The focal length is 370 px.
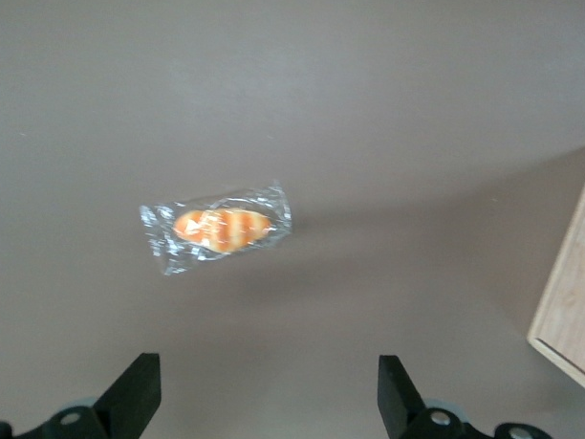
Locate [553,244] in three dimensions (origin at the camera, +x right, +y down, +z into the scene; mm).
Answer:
(414, 39, 580)

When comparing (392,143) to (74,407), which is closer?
(74,407)

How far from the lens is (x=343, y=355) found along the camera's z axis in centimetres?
59.9

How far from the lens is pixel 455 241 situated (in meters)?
0.570

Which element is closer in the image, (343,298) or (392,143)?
(392,143)

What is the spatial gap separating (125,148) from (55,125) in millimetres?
95

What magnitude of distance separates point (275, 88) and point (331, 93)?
77mm

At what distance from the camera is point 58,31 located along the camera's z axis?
479 millimetres

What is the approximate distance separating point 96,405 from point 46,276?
527 mm

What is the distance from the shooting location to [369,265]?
0.570 m

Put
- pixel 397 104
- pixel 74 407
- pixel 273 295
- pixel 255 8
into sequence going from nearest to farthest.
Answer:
pixel 74 407 < pixel 255 8 < pixel 397 104 < pixel 273 295

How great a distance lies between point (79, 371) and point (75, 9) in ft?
1.710

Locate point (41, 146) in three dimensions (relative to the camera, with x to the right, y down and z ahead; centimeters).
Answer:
(-34.4, -9.9, 50.7)

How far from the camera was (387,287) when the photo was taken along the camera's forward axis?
0.579 metres

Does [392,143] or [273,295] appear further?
[273,295]

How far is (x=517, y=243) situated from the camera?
57.6 centimetres

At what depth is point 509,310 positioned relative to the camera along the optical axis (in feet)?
1.971

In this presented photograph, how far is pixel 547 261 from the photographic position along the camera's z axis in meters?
0.586

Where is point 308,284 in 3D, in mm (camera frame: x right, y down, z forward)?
(24, 100, 570)

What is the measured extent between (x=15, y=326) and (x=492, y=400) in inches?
30.95

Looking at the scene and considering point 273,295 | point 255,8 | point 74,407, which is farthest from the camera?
point 273,295

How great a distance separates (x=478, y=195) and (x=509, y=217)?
6.4cm

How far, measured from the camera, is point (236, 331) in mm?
579
